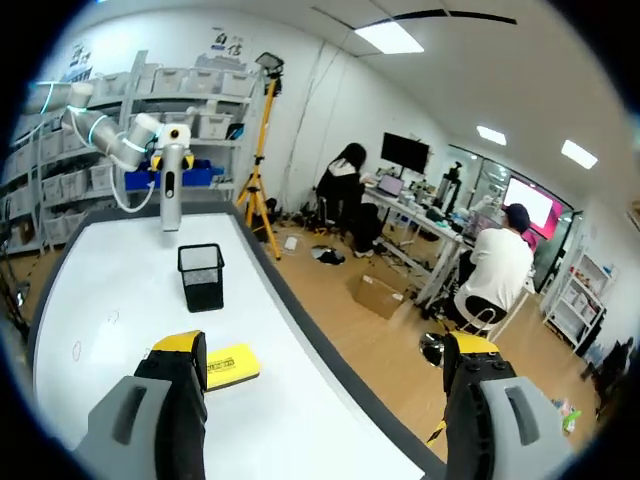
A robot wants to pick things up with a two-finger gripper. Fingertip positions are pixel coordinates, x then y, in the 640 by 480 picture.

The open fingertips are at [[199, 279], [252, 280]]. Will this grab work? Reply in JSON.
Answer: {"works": false, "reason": "finger_hits_object"}

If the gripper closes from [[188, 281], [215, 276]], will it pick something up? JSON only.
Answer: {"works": false, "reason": "too_narrow"}

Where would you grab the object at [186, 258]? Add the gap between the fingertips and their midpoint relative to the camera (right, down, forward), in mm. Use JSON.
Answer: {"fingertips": [[176, 269], [225, 268]], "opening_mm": 90, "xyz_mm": [-213, 42, 315]}

